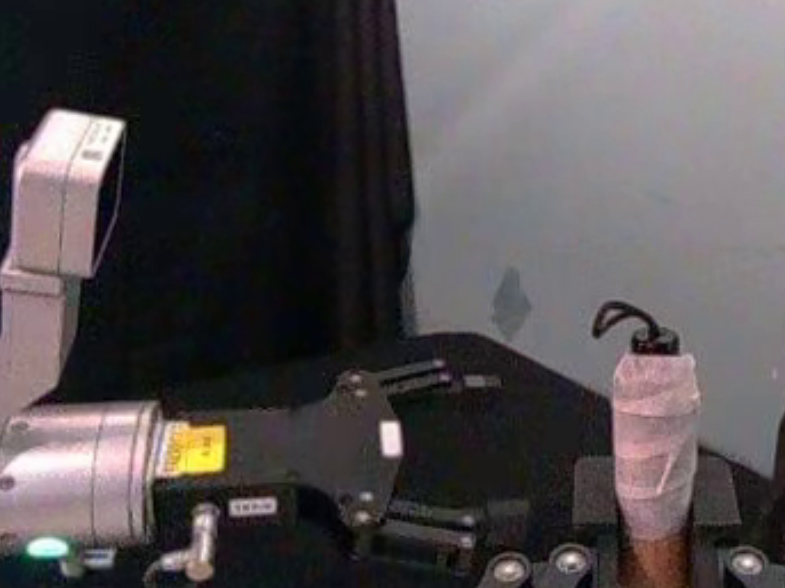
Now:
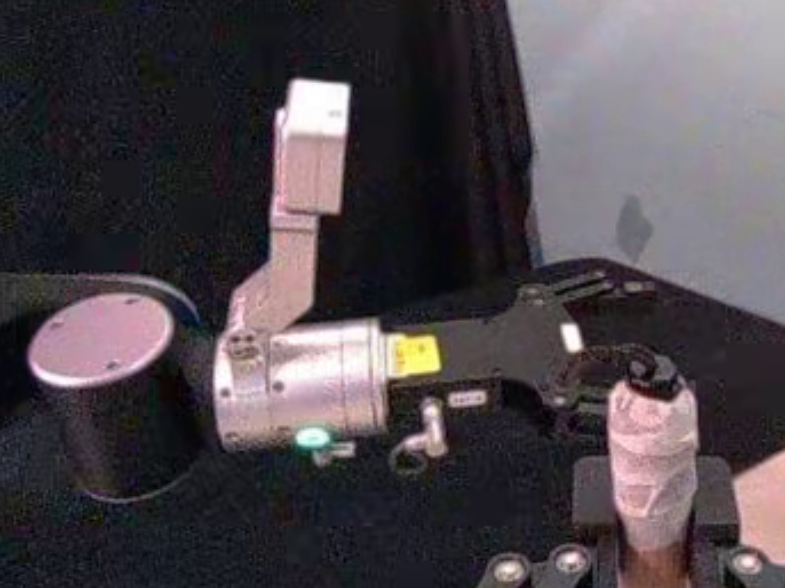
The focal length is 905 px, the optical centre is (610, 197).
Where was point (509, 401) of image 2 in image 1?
[304, 512]
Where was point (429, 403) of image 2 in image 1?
[202, 511]
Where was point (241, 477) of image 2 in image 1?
[0, 573]
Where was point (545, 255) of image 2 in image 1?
[419, 324]
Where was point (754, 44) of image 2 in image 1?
[646, 120]
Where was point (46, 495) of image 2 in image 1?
out of view
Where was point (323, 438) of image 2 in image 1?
[62, 548]
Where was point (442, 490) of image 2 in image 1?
out of view
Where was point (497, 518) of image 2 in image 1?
out of view
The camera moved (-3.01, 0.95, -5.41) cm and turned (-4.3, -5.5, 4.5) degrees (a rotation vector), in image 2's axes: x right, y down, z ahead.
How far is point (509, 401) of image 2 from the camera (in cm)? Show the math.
In image 1: (304, 512)
Lens distortion: small
With the camera's turn undone = (304, 512) rotated by (4.3, 5.5, -4.5) degrees = (425, 449)
Parallax in x = 425 - 509 = -84 px
Pixels from centre = 425 - 610 = -185 px
Depth = (focal length * move right - pixels from centre * move ahead) / parallax = (905 * (-3.01) - (-185) * (-5.41)) / (-84) = (-2724.05 - 1000.85) / (-84) = -3724.9 / (-84) = 44.3 cm
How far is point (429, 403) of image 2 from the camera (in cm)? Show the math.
In image 1: (202, 511)
Lens distortion: small
With the camera's turn undone = (202, 511) rotated by (4.3, 5.5, -4.5) degrees = (332, 453)
Parallax in x = 332 - 429 = -97 px
Pixels from centre = 332 - 610 = -278 px
Depth = (focal length * move right - pixels from centre * move ahead) / parallax = (905 * (-3.01) - (-278) * (-5.41)) / (-97) = (-2724.05 - 1503.98) / (-97) = -4228.03 / (-97) = 43.6 cm
